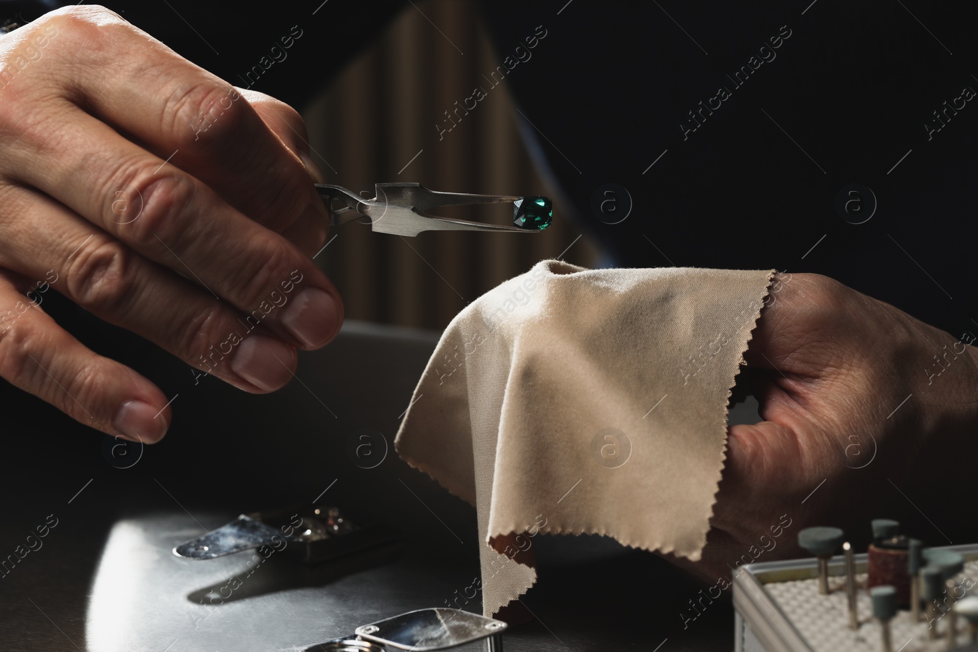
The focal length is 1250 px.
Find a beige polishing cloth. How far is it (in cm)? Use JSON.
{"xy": [586, 407], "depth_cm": 33.1}
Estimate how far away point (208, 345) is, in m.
0.37
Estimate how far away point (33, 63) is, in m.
0.36
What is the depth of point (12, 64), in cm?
36.5
